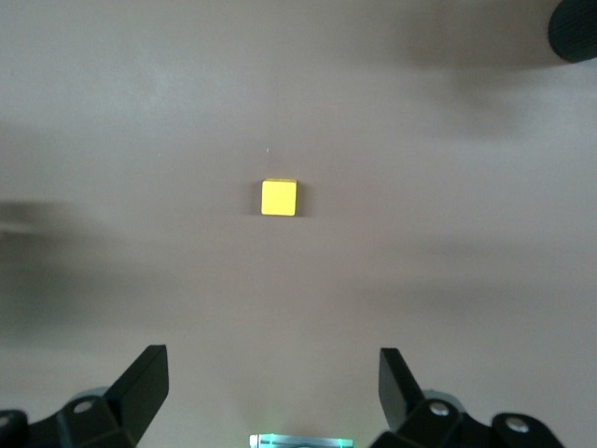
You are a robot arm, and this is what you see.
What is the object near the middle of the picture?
It's a small yellow block.

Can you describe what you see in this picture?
I see a yellow block on a plain grey surface, with my two black gripper fingers at the lower corners, part of a dark rounded object at the top right, and the edge of something pale blue-green at the bottom.

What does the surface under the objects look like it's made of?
It looks like a smooth, slightly shiny grey material, though I can't tell exactly what it is.

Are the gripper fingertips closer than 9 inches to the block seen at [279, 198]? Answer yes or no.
no

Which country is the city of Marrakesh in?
Morocco

